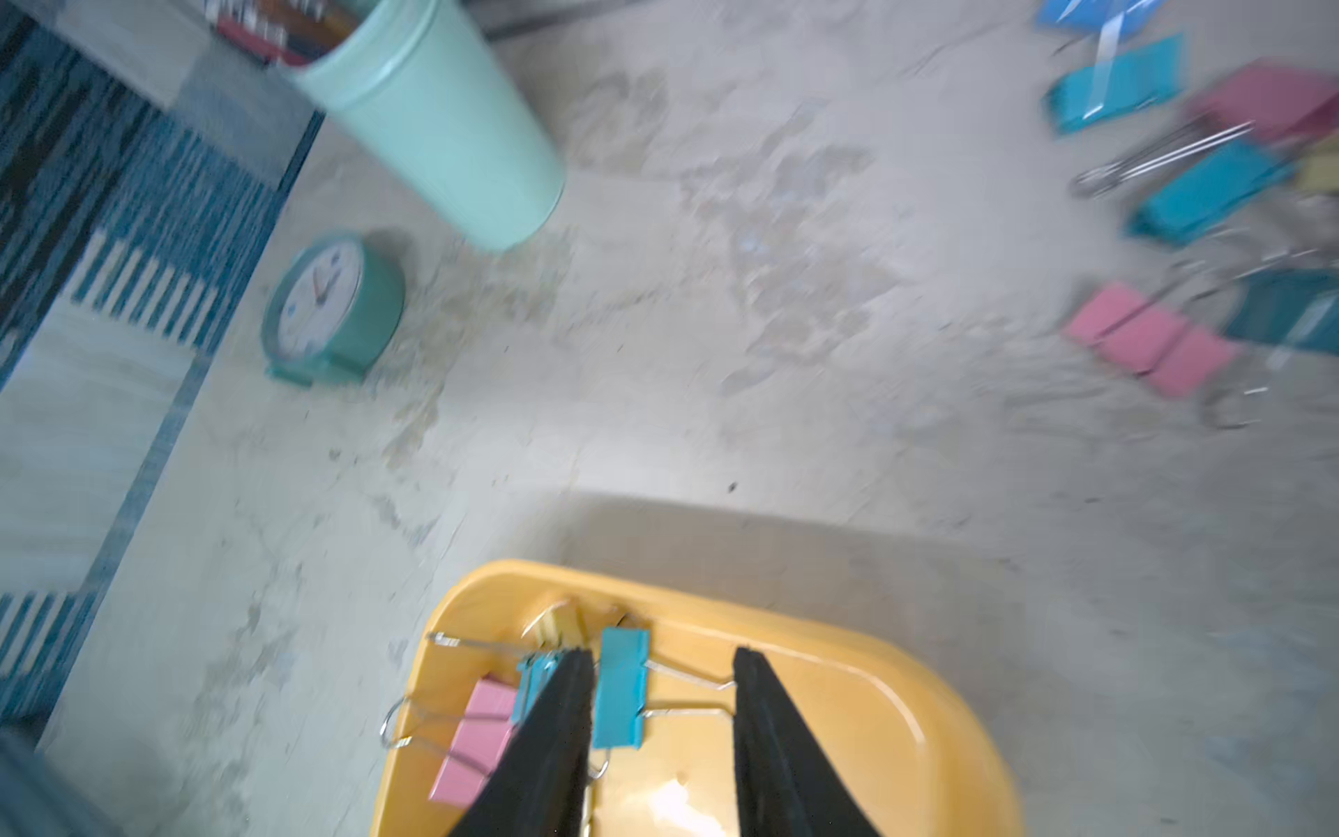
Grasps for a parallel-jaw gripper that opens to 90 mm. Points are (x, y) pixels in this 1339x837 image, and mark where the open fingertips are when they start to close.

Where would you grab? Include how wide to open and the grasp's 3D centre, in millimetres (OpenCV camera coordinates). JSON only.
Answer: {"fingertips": [[1086, 61], [1136, 142]], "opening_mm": 58, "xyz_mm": [243, -158, 253]}

